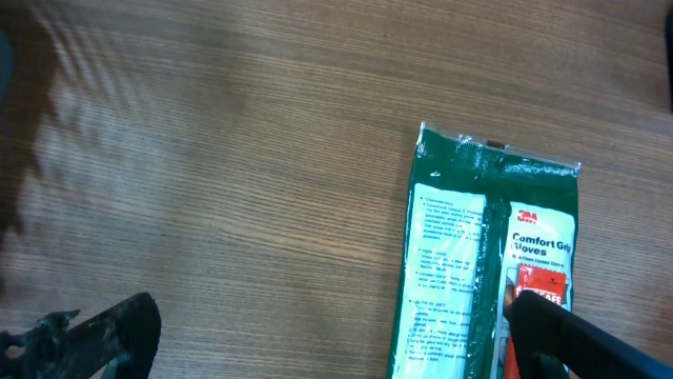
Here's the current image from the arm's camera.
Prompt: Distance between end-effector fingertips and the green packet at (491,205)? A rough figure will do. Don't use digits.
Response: Eighteen centimetres

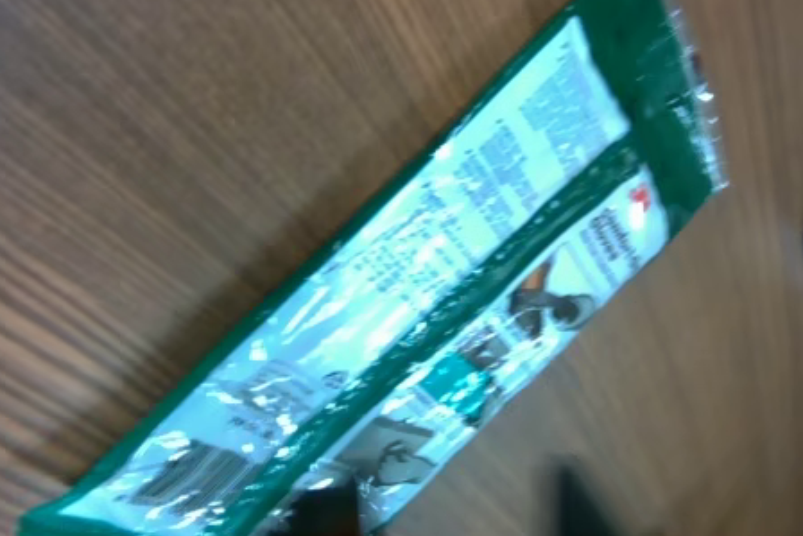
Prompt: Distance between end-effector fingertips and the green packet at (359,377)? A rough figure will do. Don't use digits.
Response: Thirteen centimetres

